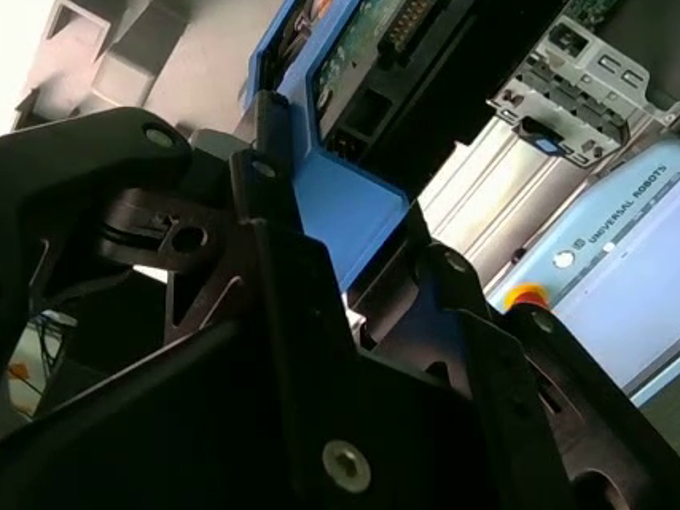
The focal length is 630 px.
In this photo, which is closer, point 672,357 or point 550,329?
point 550,329

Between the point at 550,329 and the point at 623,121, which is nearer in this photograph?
the point at 550,329

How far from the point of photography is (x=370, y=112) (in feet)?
0.444

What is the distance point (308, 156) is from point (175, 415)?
0.075 m

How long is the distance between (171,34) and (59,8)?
0.077 m

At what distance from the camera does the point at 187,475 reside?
6.5 centimetres

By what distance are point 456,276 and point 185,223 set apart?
0.183 ft

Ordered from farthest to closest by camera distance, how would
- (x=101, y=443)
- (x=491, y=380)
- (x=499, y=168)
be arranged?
1. (x=499, y=168)
2. (x=491, y=380)
3. (x=101, y=443)

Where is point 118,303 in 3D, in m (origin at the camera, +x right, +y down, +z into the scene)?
(-0.491, 0.108, 1.373)

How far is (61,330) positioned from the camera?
1.369 m

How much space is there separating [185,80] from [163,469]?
435 mm

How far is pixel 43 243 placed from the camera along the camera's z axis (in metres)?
0.090

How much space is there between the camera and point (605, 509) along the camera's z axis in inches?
4.09

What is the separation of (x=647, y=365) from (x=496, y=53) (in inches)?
23.33

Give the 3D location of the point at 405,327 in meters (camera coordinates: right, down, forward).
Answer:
(0.013, 0.014, 0.129)

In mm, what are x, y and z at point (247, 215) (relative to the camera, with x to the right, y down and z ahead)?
(-15, -6, 101)

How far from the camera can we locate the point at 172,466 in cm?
6.5

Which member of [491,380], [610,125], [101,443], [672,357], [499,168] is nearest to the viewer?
[101,443]

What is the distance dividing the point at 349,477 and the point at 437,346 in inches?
1.83

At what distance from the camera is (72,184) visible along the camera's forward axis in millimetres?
89

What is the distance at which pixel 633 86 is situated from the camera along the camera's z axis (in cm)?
31.4

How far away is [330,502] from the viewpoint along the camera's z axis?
2.57 inches

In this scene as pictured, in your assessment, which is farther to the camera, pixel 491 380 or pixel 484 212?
pixel 484 212
